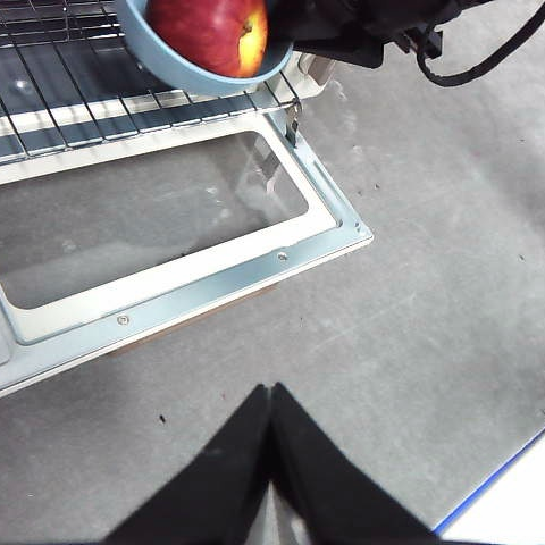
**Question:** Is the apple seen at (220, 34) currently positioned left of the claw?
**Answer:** Yes.

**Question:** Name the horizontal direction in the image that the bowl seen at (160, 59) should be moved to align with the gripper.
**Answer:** right

